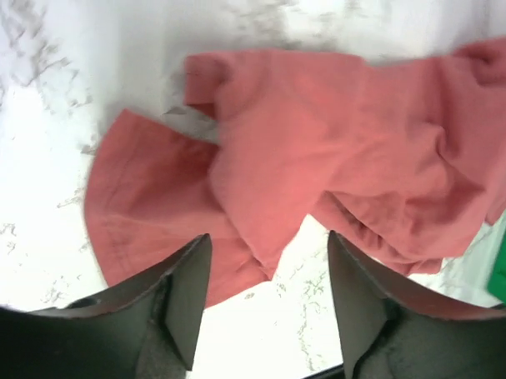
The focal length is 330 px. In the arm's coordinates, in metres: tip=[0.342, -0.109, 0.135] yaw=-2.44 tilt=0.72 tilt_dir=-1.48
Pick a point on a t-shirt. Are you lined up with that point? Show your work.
T-shirt: at (333, 158)
Going straight down, the gripper lands at: (217, 199)
Offset right in the image ≈ 0.096 m
Offset up in the image ≈ 0.019 m
Image right, in the arm's axes = (cos(yaw), sin(yaw)) = (cos(-2.44), sin(-2.44)) = (-0.764, -0.645)
Image up, in the arm's axes = (-sin(yaw), cos(yaw)) = (0.645, -0.764)
Move = offset right * image right + offset up * image up = 0.096 * (-0.764, -0.645) + 0.019 * (0.645, -0.764) = (-0.061, -0.076) m
Goal = tip + move = (0.342, -0.109) + (-0.061, -0.076) = (0.281, -0.185) m
Length of the move = sqrt((-0.061)^2 + (-0.076)^2) = 0.097 m
Lined up (within 0.02 m)? 0.097 >= 0.02, so no
